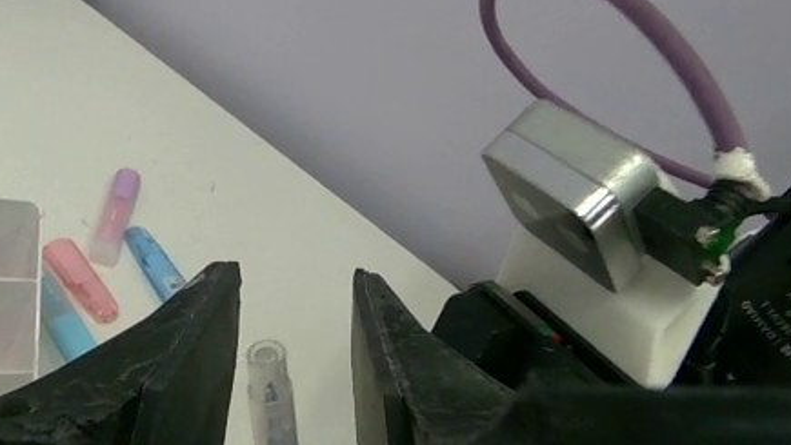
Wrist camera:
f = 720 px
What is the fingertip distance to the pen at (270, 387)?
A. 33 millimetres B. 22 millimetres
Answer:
B
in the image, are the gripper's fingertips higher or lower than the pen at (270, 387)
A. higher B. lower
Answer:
A
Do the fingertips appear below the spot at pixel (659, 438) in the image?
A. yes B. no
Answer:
B
